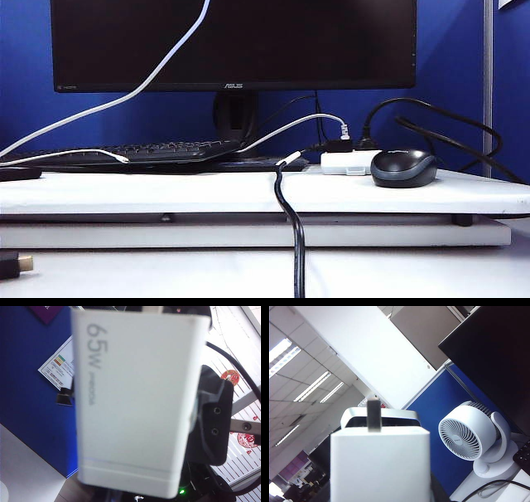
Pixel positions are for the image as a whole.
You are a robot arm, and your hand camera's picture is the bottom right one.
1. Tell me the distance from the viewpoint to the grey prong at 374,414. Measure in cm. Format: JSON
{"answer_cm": 8.9}
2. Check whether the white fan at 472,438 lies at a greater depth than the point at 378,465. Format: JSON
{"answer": true}
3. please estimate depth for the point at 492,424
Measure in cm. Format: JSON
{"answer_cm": 62.3}
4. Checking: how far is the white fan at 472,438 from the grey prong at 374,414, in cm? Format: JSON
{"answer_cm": 59.9}
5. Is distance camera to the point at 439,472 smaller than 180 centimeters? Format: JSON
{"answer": true}
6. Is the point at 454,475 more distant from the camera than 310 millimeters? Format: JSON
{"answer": true}
